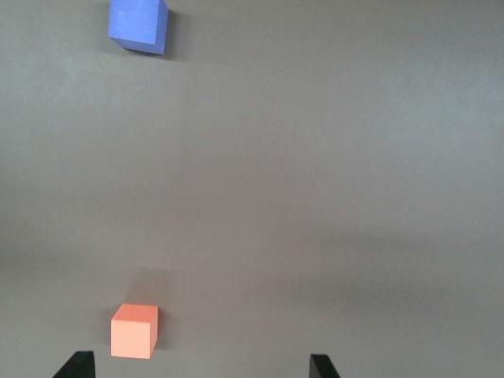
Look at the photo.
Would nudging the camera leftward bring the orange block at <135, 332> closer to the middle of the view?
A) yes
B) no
A)
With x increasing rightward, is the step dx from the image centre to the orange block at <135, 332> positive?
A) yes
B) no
B)
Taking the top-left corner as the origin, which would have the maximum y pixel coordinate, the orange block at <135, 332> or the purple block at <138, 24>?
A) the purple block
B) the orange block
B)
